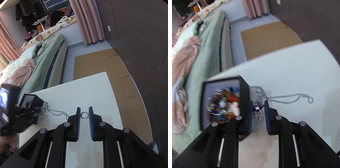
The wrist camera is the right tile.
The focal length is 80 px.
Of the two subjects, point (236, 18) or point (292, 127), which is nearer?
point (292, 127)

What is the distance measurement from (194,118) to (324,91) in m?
0.417

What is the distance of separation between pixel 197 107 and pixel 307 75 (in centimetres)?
36.0

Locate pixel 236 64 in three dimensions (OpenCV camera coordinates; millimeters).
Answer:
(-210, -206, 813)

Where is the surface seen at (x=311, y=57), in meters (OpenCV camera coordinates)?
(0.161, -0.078, 0.181)

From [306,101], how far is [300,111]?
2.8 cm

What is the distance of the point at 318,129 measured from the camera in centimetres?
12.0

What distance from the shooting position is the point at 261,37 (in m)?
0.882

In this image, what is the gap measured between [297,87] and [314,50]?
0.143 m

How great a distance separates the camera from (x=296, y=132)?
0.061 meters

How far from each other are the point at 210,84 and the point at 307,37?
928mm

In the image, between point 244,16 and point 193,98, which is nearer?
point 193,98

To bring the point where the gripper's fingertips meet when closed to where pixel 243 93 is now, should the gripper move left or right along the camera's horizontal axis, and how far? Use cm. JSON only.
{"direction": "left", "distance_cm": 2.7}

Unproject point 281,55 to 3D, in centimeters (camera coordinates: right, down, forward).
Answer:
(7.2, -8.2, 20.6)

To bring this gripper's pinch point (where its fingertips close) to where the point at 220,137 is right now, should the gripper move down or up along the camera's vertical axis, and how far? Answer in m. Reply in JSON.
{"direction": "down", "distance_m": 0.021}

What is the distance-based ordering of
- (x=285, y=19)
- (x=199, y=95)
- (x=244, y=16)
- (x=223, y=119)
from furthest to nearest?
1. (x=244, y=16)
2. (x=285, y=19)
3. (x=199, y=95)
4. (x=223, y=119)

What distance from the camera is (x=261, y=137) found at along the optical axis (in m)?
0.150

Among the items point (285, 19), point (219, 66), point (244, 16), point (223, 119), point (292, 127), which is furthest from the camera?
point (244, 16)

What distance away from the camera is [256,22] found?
1068 millimetres

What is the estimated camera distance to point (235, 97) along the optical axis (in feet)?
0.533

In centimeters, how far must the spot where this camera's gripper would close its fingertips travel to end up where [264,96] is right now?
5.3

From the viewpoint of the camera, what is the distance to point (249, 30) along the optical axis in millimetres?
1002

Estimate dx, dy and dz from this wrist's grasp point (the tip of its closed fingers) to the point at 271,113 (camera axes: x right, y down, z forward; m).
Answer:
(0.015, 0.002, -0.043)

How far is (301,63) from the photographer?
0.184 meters

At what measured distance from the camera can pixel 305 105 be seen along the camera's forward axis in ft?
0.494

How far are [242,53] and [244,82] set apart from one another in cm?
77.7

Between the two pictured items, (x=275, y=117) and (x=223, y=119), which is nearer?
(x=275, y=117)
